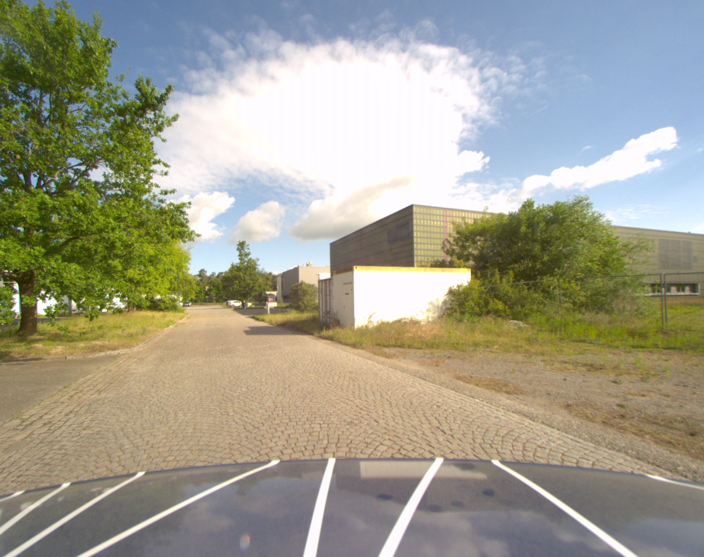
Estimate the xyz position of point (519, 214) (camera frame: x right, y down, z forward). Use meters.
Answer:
(8.85, -3.32, 17.87)

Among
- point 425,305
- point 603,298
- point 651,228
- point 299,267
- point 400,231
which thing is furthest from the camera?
point 299,267

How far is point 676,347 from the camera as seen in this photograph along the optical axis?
8.99 m

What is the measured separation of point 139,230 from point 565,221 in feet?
64.5

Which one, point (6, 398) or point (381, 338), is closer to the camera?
point (6, 398)

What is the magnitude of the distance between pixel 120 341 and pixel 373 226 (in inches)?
1235

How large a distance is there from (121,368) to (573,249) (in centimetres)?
1885

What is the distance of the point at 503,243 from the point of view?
60.1ft

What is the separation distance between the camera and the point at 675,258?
5018cm

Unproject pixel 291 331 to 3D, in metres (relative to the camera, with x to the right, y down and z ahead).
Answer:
(-3.13, 2.72, 15.91)

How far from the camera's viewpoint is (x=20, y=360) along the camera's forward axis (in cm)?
820

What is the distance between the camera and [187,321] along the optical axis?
25.8 metres

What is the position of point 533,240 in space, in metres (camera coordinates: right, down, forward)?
(9.32, -1.89, 17.28)

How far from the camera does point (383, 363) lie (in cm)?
784

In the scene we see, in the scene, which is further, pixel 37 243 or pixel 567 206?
pixel 567 206

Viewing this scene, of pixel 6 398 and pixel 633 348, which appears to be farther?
pixel 633 348

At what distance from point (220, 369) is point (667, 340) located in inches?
518

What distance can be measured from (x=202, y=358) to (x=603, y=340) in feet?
41.2

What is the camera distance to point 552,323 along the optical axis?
12605 mm

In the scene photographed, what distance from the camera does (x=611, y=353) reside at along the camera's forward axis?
8.59 metres

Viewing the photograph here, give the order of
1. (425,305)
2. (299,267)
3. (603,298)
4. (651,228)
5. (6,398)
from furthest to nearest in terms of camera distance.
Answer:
(299,267) → (651,228) → (603,298) → (425,305) → (6,398)

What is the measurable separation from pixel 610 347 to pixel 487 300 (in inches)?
241

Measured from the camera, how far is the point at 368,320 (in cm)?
1323
